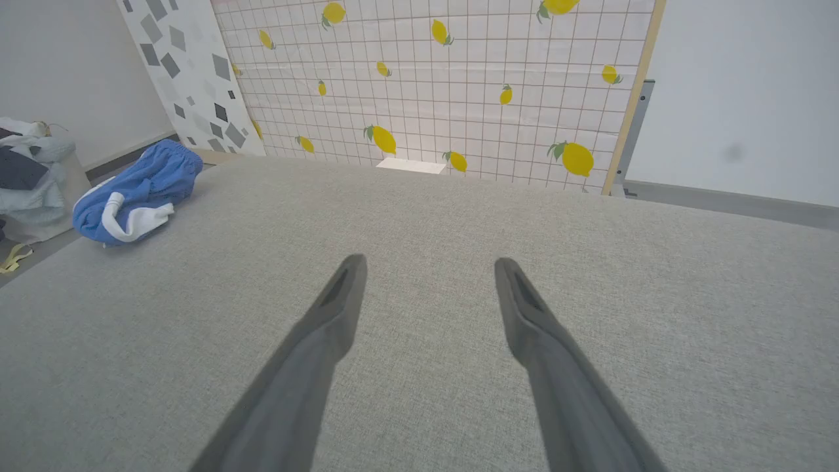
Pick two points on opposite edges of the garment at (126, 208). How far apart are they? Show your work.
Real size ≈ 16.8 cm
Edges: (86, 237), (198, 156)
Size in pixels = √((198 − 86)² + (237 − 156)²) = 138 px
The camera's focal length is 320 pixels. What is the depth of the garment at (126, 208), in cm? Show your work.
Depth = focal length × real size ÷ size in pixels = 320 × 16.8 ÷ 138 = 39.0 cm
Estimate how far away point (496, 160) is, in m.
0.93
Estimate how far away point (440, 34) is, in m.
0.79
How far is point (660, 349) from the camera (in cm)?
22.9
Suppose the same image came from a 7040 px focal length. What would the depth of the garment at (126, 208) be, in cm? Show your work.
Depth = focal length × real size ÷ size in pixels = 7040 × 16.8 ÷ 138 = 857.0 cm
